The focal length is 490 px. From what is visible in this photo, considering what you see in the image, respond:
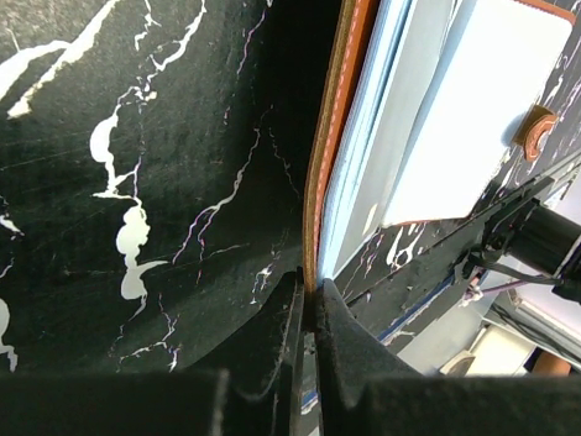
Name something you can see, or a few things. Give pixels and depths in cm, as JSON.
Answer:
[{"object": "wallet", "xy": [472, 92], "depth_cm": 16.2}]

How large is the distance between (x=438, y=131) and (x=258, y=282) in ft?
0.263

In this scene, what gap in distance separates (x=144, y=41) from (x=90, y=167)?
0.026 m

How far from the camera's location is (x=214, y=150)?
0.394 ft

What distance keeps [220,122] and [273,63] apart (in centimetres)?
2.0

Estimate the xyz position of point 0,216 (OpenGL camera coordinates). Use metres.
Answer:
(-0.052, 0.000, -0.088)

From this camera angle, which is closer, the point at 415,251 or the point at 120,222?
the point at 120,222

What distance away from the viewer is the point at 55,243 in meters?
0.100

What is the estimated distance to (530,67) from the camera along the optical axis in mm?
180

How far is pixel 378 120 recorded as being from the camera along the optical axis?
120mm

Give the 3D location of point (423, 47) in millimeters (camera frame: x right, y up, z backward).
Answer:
(34, 43, -121)

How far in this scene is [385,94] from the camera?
0.383ft

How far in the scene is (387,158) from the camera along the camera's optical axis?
14.0 cm

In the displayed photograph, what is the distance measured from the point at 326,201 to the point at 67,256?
0.061 m

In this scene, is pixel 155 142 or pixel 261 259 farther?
pixel 261 259

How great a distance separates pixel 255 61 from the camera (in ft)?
0.376

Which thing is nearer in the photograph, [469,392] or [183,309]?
[469,392]

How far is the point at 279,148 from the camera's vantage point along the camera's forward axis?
14.0 cm
